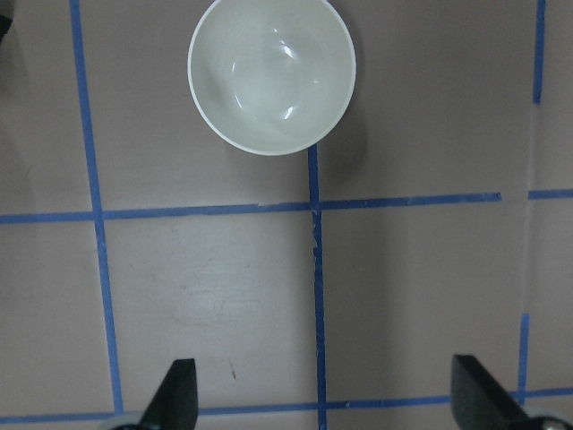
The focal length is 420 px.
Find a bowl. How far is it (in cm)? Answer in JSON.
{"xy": [271, 63], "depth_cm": 43.0}
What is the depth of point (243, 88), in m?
0.433
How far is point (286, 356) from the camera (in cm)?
48.5
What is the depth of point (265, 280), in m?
0.469
